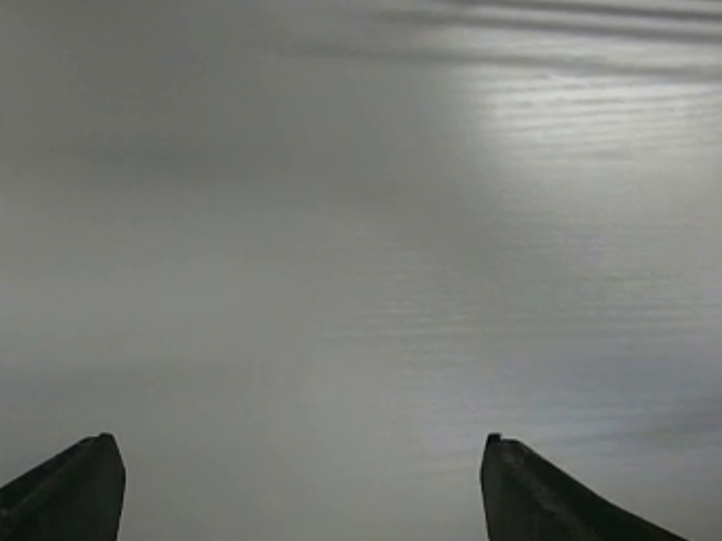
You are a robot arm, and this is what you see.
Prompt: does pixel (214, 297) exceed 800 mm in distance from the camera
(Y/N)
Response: N

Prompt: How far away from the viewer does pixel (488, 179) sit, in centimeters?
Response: It's roughly 31.4 cm from the lens.

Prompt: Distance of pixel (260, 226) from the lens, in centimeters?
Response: It's about 30.5 cm away.

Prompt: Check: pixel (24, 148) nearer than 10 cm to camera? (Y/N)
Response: N

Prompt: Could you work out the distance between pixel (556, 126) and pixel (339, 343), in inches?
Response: They're about 4.5 in apart.

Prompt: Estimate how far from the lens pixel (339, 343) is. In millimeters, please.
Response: 313 mm.

